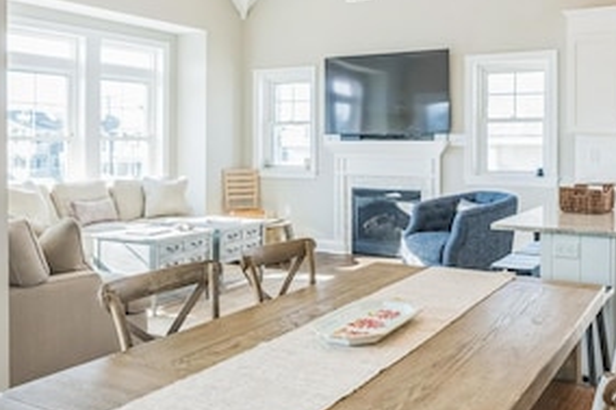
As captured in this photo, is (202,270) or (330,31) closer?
(202,270)

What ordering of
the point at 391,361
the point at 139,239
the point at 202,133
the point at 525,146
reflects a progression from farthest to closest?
1. the point at 202,133
2. the point at 525,146
3. the point at 139,239
4. the point at 391,361

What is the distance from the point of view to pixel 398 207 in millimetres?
6952

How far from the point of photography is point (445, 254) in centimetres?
462

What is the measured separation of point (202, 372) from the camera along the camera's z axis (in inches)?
62.3

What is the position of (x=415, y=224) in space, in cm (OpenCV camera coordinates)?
(91, 15, 536)

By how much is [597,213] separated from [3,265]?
2816 millimetres

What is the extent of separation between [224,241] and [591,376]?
11.5ft

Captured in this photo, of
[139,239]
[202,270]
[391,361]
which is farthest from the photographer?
[139,239]

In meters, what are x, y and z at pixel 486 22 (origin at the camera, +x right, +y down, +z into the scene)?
(1.80, -1.83, 6.20)

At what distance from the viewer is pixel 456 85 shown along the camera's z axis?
6.44 meters

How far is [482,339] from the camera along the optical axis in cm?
176

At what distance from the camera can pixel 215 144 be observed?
7.58 m

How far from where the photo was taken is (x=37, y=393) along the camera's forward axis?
4.95ft

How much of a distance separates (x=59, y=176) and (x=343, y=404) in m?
5.88

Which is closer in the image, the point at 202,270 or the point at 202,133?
the point at 202,270

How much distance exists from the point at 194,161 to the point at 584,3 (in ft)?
14.7

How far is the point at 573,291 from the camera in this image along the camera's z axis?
2249mm

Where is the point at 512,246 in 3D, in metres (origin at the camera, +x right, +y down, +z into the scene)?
(1.61, 0.31, 4.99)

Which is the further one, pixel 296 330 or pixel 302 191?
pixel 302 191

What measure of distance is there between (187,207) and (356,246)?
1.91 m

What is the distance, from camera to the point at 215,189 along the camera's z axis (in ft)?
25.1

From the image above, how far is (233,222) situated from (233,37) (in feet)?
8.77
